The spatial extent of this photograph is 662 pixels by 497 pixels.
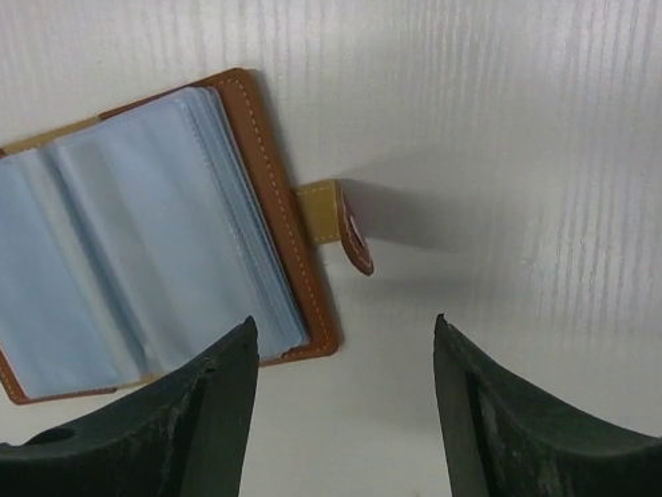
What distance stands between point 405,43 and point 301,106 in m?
0.038

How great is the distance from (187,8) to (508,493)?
0.164 m

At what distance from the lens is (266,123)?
173mm

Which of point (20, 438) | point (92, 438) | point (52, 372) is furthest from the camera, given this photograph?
point (20, 438)

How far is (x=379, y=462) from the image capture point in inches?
8.13

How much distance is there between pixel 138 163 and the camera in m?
0.178

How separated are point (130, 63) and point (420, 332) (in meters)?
0.134

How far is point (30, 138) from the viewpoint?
199 mm

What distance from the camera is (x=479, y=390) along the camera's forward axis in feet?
0.304

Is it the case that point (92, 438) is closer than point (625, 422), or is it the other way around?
point (92, 438)

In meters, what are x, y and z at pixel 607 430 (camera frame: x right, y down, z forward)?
(0.040, 0.027, 0.072)

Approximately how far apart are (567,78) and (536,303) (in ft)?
0.235

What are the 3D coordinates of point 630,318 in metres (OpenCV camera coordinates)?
(0.099, 0.023, 0.165)

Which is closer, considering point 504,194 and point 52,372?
point 504,194

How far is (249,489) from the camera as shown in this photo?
0.227 m

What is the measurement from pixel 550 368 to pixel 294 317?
3.59 inches

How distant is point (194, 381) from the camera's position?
103mm

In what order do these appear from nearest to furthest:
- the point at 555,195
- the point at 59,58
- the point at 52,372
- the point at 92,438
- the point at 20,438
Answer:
the point at 92,438, the point at 555,195, the point at 59,58, the point at 52,372, the point at 20,438

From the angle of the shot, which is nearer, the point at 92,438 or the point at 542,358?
the point at 92,438

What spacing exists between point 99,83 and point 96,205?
4.1 centimetres

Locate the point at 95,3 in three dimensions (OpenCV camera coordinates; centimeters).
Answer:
(-7.6, -7.9, 17.7)

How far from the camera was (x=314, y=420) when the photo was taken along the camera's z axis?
0.207 meters

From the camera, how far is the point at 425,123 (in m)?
0.162
